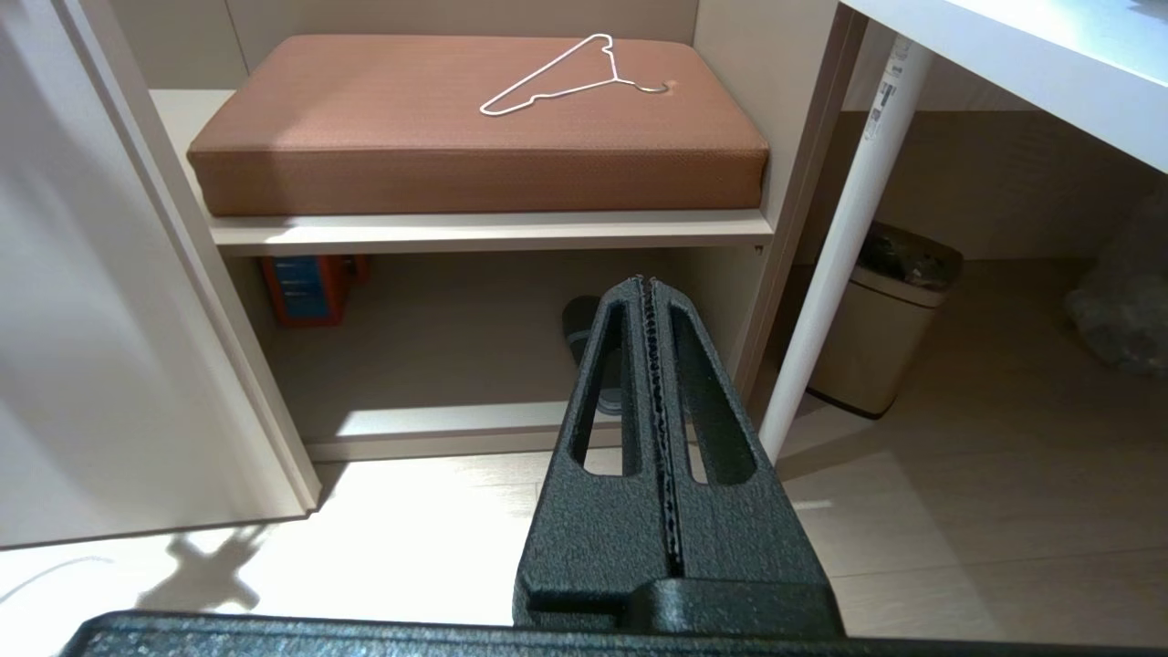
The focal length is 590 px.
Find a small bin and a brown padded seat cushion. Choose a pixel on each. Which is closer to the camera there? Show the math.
Small bin: at (906, 272), depth: about 90.9 cm
Brown padded seat cushion: at (350, 133), depth: about 68.9 cm
Comparison: 68.9 < 90.9
Closer to the camera: brown padded seat cushion
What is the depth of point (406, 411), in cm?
96.2
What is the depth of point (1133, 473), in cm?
100.9
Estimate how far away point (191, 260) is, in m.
0.591
